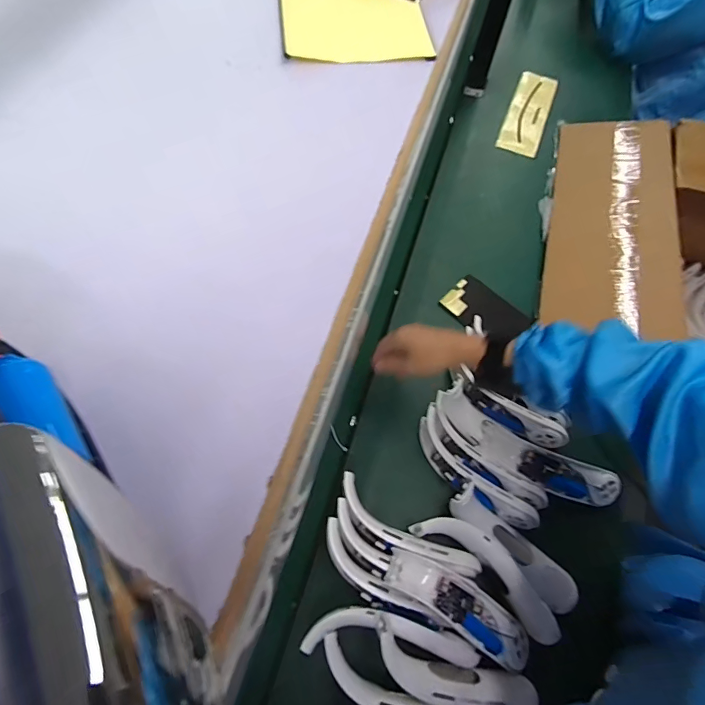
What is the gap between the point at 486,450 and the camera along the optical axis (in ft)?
1.888

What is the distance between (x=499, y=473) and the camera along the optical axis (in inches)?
21.23

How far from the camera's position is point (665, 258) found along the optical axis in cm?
65.4

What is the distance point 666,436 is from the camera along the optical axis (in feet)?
1.043

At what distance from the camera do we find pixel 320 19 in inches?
10.01

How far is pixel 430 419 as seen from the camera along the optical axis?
57.7 cm

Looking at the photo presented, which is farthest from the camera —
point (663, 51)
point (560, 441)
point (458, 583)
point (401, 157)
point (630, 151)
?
point (663, 51)

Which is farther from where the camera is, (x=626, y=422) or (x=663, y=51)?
(x=663, y=51)

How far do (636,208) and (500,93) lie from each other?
17.99 inches

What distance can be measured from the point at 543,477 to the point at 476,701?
10.19 inches

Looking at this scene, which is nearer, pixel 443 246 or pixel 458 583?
pixel 458 583

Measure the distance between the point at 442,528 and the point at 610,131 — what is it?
32.96 inches

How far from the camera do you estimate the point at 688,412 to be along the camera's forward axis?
31.5 centimetres

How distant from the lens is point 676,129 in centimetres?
87.1

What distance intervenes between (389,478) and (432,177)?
625 mm

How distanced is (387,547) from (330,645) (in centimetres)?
11.9

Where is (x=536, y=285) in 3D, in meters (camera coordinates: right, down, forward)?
(0.321, -0.117, 0.716)

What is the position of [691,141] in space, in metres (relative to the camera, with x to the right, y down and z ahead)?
(0.762, -0.474, 0.923)

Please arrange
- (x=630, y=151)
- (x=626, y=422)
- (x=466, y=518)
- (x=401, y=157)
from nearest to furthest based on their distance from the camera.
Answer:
(x=401, y=157) → (x=626, y=422) → (x=466, y=518) → (x=630, y=151)

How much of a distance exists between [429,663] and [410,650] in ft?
0.092

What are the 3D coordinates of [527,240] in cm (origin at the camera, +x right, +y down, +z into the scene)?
(33.1, -21.3, 77.8)

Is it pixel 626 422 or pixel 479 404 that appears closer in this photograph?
pixel 626 422

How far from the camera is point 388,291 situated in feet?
2.411
